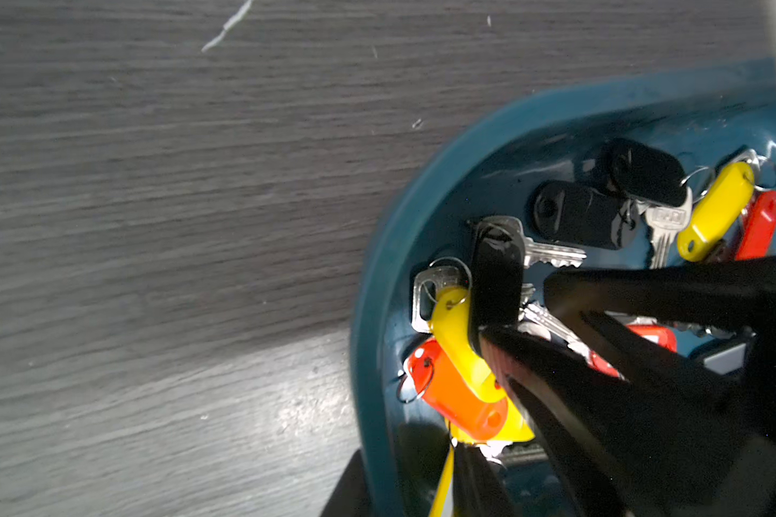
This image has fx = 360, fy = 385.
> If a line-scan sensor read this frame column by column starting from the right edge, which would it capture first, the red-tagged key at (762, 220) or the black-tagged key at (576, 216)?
the red-tagged key
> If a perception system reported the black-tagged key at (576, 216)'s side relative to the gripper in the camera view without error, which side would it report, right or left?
right
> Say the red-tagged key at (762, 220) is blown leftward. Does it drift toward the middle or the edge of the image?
the middle
